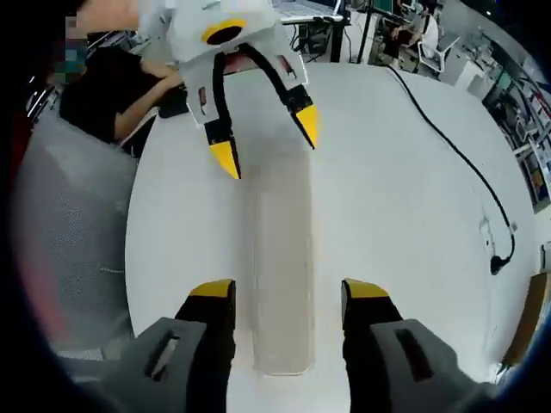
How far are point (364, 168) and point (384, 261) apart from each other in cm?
12.1

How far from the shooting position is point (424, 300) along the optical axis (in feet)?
0.483

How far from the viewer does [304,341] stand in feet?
0.483

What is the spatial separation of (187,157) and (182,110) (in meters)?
0.133

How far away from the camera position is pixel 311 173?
0.221 m

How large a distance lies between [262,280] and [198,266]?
0.249ft

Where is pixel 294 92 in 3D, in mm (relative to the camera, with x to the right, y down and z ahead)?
(10, -98, 141)

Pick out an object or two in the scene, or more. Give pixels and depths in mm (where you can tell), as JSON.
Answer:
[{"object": "case", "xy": [280, 258], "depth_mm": 183}, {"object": "cable", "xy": [467, 163]}, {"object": "table", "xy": [396, 198], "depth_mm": 202}, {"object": "dark sleeve", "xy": [108, 90]}]

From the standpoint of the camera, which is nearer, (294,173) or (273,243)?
(273,243)

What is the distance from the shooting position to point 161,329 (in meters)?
0.049

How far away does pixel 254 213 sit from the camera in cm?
20.5

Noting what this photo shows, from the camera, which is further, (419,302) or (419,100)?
(419,100)

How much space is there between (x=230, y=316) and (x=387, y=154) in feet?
0.877

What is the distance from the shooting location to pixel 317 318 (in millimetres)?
156

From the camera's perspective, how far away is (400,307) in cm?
15.0

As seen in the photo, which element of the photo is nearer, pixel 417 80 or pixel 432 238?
pixel 432 238

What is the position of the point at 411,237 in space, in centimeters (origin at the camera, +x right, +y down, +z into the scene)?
(15.8, 4.3, 18.1)

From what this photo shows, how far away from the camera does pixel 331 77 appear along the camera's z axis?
0.315m
